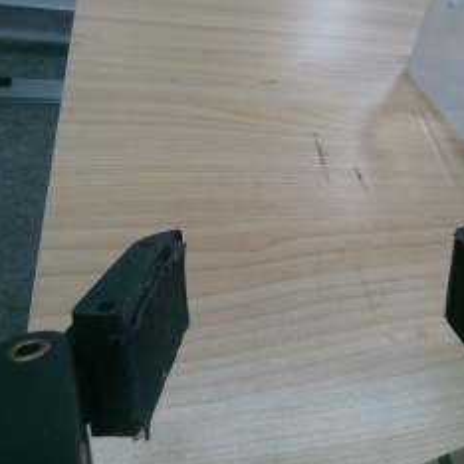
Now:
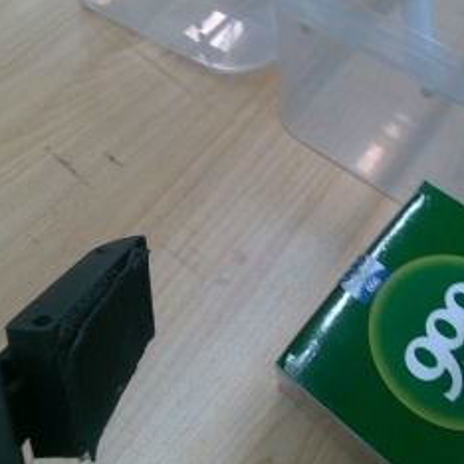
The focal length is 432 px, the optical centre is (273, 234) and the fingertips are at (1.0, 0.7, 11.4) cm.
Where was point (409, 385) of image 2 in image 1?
out of view
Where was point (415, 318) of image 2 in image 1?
out of view
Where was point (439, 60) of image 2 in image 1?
out of view
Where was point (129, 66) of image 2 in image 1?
[415, 129]
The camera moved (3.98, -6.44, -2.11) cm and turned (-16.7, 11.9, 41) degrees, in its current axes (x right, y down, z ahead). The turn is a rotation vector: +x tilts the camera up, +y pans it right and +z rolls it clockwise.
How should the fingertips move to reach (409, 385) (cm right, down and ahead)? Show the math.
Same point in image 1: out of view, so can't triangulate
Estimated depth ≈ 13.0 cm
Right of the camera = (x − centre x) × depth ÷ focal length = (409 − 273) × 13.0 ÷ 432 = 4.1 cm
Down from the camera = (y − centre y) × depth ÷ focal length = (385 − 234) × 13.0 ÷ 432 = 4.5 cm
Offset = (right, down, depth) − fingertips = (4.1, 4.5, 13.0) − (1.0, 0.7, 11.4) = (3.1, 3.8, 1.6) cm
If I closed now, would that point be between the fingertips? no
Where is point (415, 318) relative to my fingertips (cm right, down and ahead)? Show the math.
Same point in image 1: out of view, so can't triangulate
Estimated depth ≈ 13.8 cm
Right of the camera = (x − centre x) × depth ÷ focal length = (415 − 273) × 13.8 ÷ 432 = 4.5 cm
Down from the camera = (y − centre y) × depth ÷ focal length = (318 − 234) × 13.8 ÷ 432 = 2.7 cm
Offset = (right, down, depth) − fingertips = (4.5, 2.7, 13.8) − (1.0, 0.7, 11.4) = (3.5, 2.0, 2.4) cm
If I closed now, would that point be between the fingertips? no
